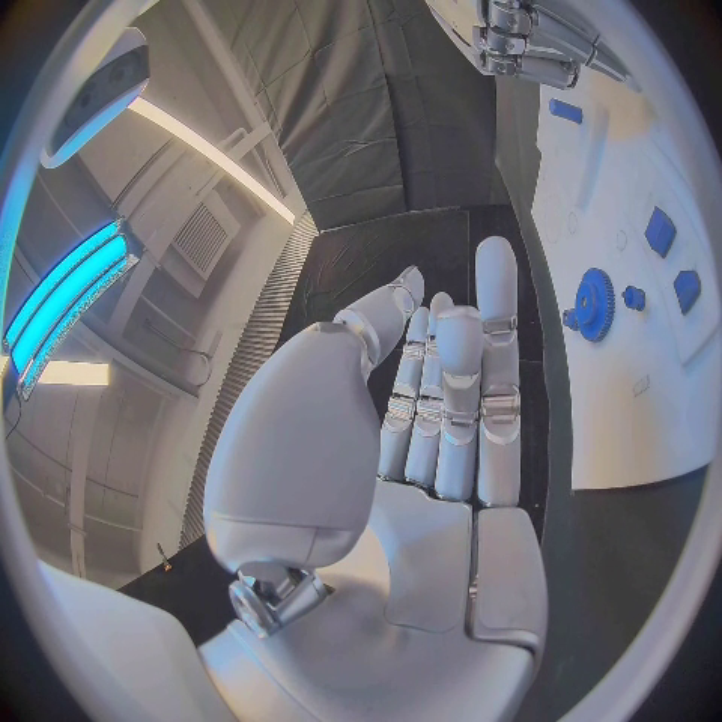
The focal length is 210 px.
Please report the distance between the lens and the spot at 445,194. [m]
approximately 1.03 m
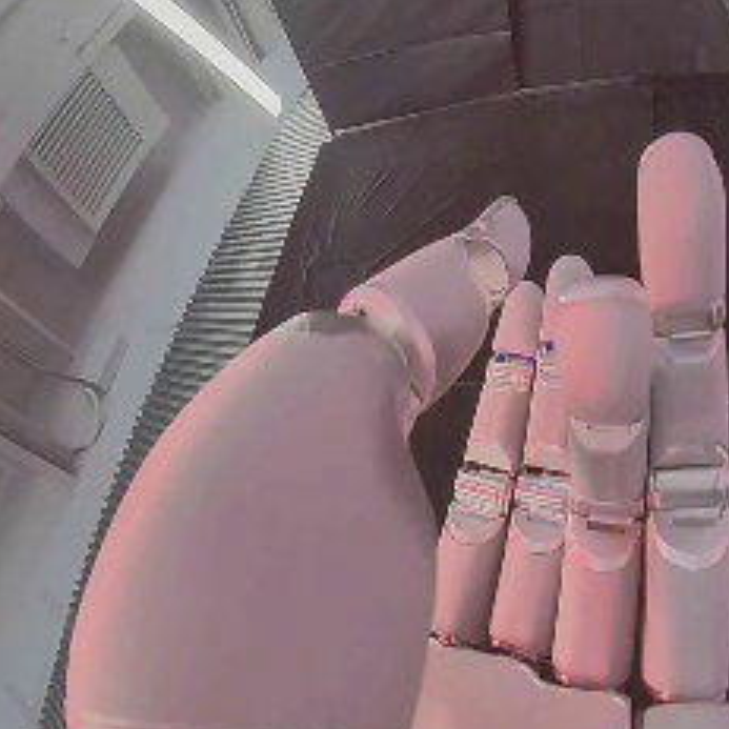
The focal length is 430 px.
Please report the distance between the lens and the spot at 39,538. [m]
approximately 1.37 m
